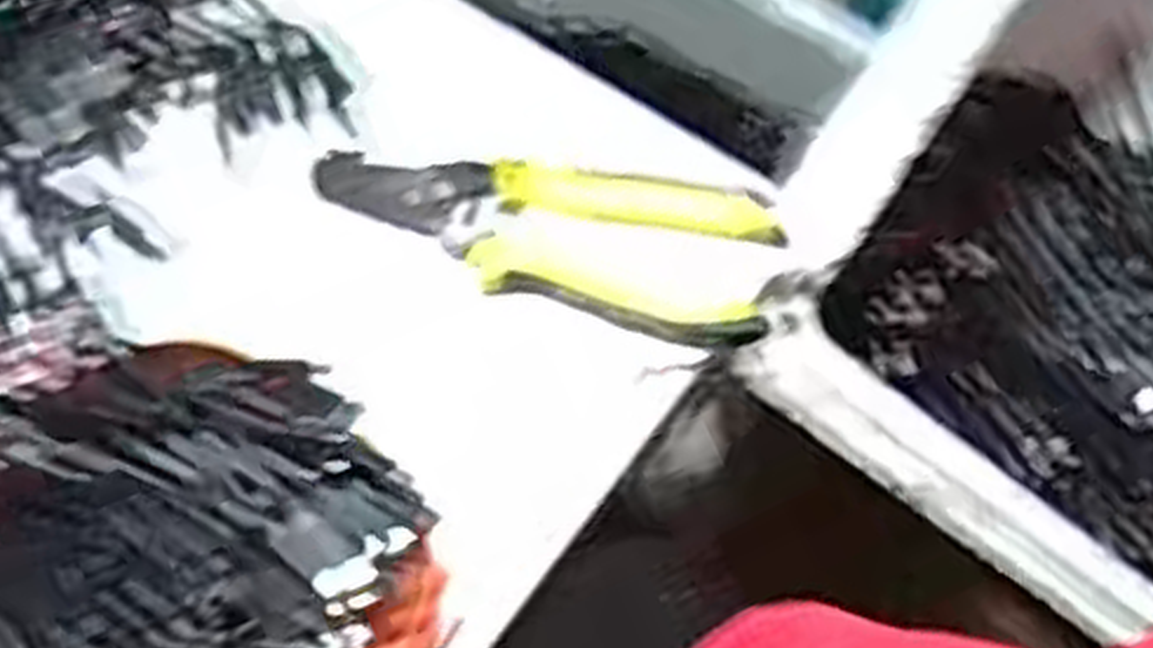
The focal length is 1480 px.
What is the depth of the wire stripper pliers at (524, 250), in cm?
50.4
